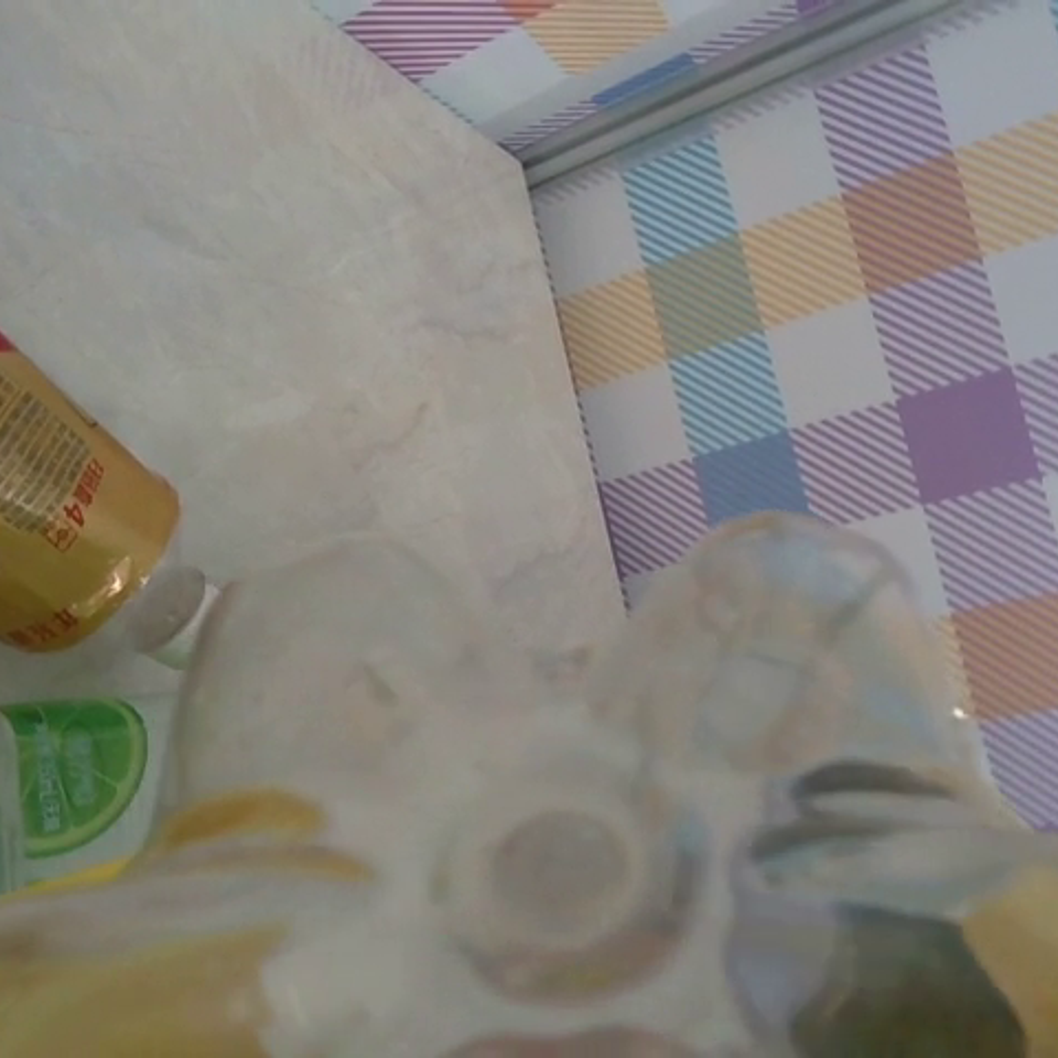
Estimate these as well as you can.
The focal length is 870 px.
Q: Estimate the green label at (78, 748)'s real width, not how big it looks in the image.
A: 3.1 cm.
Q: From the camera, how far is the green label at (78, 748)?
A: 22.3 cm.
